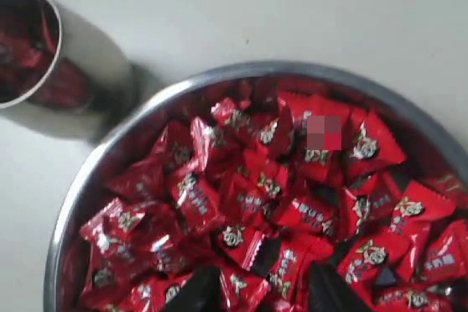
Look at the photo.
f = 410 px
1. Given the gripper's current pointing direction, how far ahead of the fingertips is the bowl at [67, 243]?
Around 10.3 cm forward.
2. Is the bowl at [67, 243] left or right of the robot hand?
Left, no doubt.
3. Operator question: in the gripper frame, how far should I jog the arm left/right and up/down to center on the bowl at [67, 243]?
Go 10.8 cm left and 3.9 cm down.
